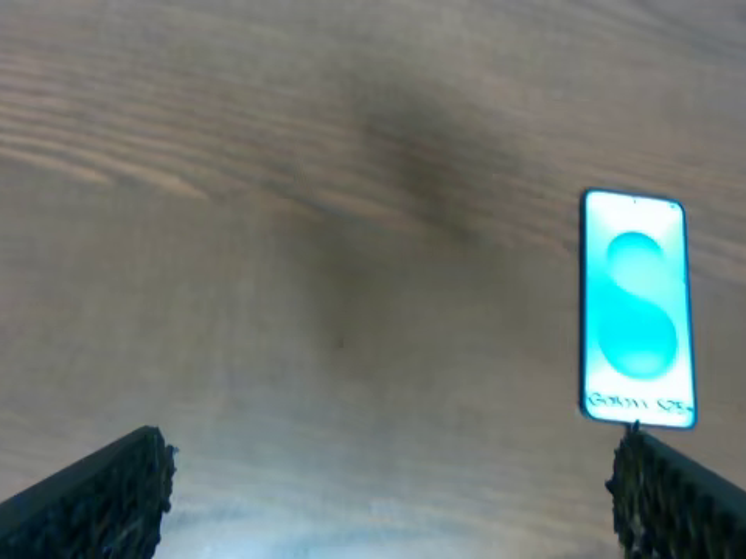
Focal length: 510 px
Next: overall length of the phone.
~15.3 centimetres
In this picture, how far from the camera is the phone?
~33.1 centimetres
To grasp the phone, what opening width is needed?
~7.4 centimetres
